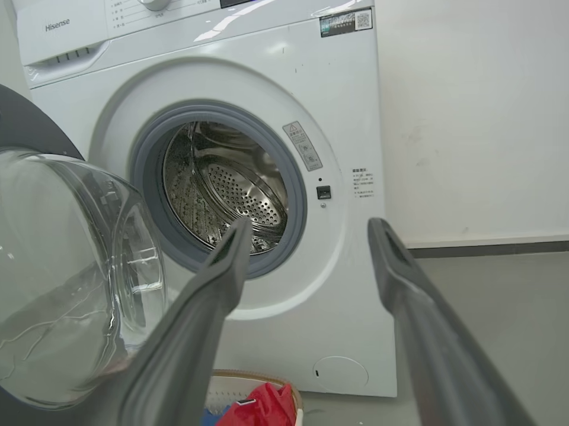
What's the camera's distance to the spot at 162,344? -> Around 2.6 inches.
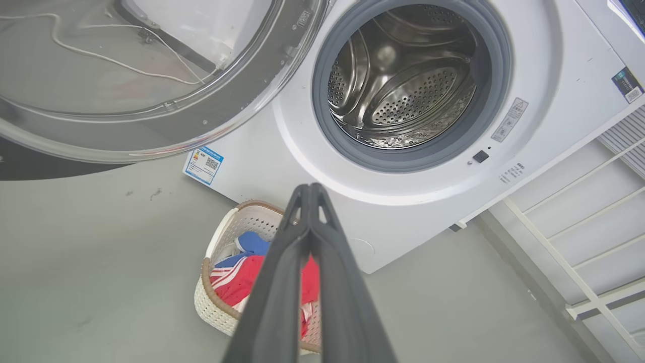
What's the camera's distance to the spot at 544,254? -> Around 65.7 inches.
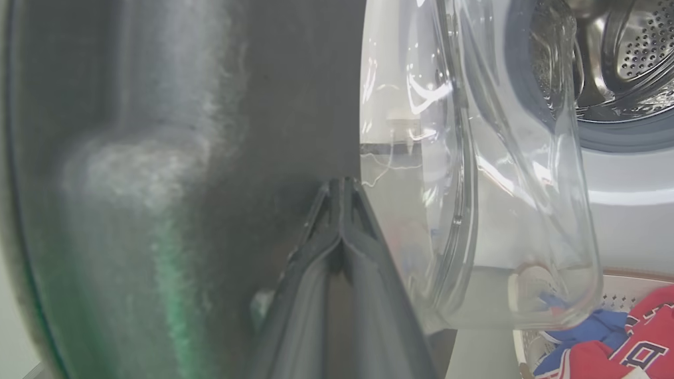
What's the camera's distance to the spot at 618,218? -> Around 18.7 inches.
